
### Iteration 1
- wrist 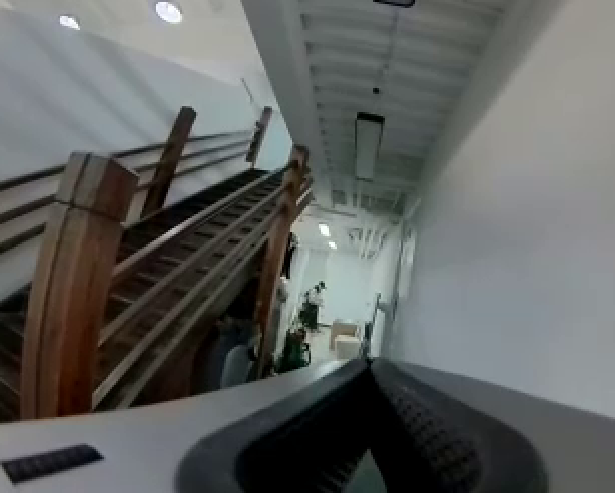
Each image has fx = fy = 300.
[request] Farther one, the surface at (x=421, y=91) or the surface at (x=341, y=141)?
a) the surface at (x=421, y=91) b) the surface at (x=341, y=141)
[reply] b) the surface at (x=341, y=141)
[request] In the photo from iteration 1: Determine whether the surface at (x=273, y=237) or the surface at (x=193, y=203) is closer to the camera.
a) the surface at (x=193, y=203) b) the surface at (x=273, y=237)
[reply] b) the surface at (x=273, y=237)
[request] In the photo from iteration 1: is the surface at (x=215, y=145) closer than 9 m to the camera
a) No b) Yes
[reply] b) Yes

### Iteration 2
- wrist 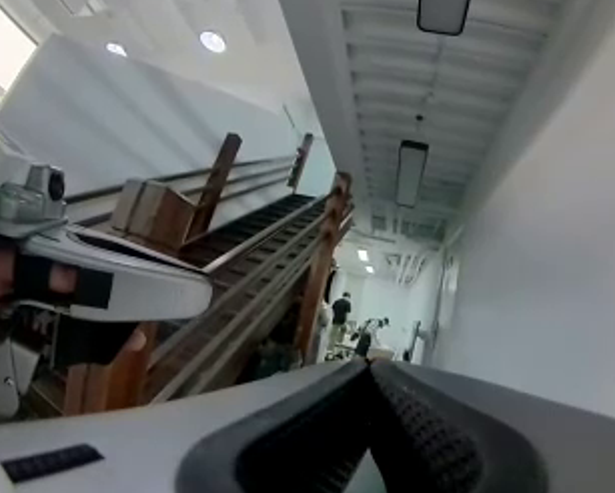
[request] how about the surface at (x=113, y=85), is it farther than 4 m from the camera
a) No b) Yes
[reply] a) No
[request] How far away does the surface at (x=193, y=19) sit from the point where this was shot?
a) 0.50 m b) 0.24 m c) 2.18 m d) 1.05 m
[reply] c) 2.18 m
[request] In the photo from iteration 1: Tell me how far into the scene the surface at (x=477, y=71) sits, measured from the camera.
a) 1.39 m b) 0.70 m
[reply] a) 1.39 m
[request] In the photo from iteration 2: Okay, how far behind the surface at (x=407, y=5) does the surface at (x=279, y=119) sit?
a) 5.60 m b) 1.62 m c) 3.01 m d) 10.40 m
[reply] c) 3.01 m

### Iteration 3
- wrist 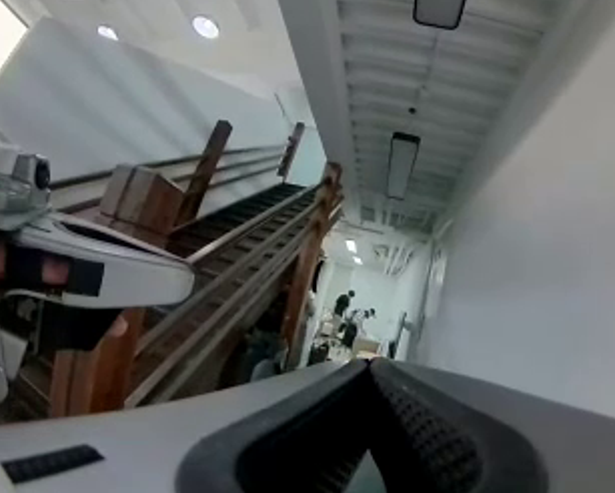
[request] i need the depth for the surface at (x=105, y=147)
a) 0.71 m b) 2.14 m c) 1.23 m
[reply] b) 2.14 m
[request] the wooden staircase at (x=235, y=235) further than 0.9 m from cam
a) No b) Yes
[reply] b) Yes
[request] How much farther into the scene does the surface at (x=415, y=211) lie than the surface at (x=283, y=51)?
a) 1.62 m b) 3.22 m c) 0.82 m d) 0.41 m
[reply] c) 0.82 m
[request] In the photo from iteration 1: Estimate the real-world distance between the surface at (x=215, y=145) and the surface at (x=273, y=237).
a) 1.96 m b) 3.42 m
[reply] a) 1.96 m
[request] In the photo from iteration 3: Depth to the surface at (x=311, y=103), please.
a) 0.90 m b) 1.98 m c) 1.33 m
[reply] b) 1.98 m
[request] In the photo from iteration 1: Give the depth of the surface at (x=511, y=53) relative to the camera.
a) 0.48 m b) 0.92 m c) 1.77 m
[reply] b) 0.92 m
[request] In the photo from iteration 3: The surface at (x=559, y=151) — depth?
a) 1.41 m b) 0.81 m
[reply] b) 0.81 m
